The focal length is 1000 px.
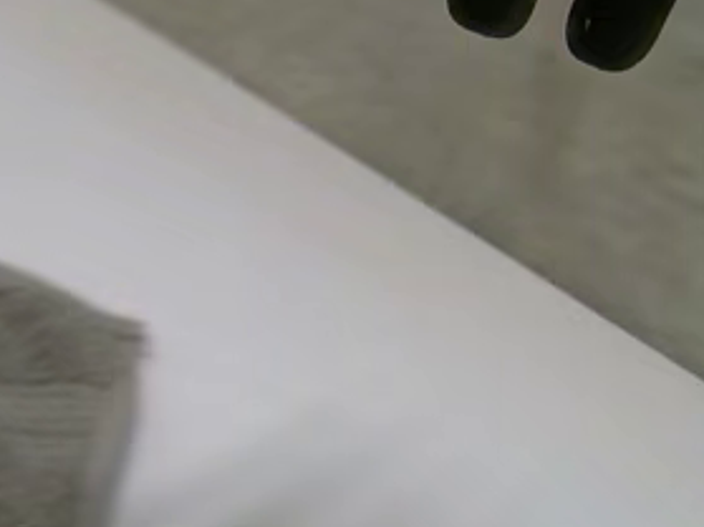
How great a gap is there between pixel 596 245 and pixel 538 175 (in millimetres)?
55

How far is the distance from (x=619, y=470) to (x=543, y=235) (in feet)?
0.674

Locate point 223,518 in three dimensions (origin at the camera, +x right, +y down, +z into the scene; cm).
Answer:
(-4.1, 8.0, 31.2)

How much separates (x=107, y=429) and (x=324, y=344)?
135 millimetres

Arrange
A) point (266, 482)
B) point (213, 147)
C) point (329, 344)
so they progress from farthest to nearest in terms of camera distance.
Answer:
point (213, 147), point (329, 344), point (266, 482)

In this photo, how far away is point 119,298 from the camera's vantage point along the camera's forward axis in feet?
1.283

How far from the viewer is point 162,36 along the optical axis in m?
0.747

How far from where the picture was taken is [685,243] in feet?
1.945

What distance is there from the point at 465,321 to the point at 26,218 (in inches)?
9.08

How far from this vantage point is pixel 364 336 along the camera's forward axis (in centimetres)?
45.9

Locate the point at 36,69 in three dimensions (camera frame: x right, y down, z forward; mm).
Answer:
(-187, -116, 570)

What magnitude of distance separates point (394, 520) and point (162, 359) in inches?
4.01

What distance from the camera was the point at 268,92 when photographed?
71.2 centimetres

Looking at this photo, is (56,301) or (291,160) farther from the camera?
(291,160)

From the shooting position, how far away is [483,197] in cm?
64.8

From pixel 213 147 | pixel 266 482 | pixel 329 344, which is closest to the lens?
pixel 266 482

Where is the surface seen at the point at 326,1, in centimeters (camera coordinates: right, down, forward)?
(-1.8, -17.9, 67.8)

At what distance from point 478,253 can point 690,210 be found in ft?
0.397

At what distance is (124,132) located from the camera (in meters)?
0.545

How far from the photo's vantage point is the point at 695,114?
57.8cm

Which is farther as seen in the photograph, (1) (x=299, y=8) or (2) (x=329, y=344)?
(1) (x=299, y=8)

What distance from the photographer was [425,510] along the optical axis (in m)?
0.364
